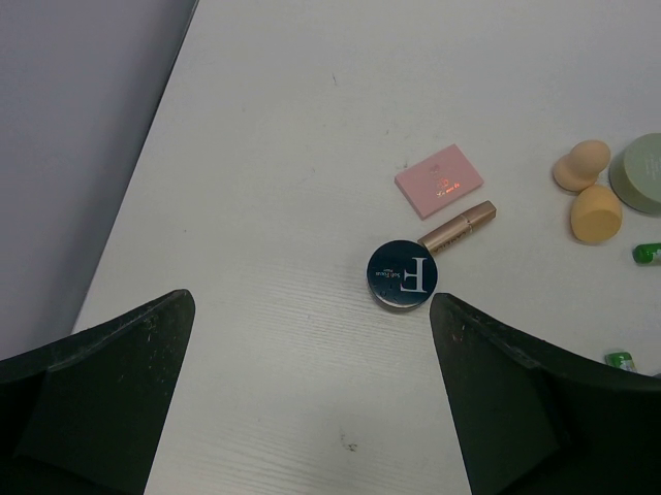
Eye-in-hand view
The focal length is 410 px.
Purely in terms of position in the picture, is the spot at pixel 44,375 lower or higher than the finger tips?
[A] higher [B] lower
B
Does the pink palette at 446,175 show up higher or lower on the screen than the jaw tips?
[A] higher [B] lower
A
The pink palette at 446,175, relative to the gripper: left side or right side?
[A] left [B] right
B
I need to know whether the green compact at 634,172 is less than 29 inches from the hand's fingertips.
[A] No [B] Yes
B
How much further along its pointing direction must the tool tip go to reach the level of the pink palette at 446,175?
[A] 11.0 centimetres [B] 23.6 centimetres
B
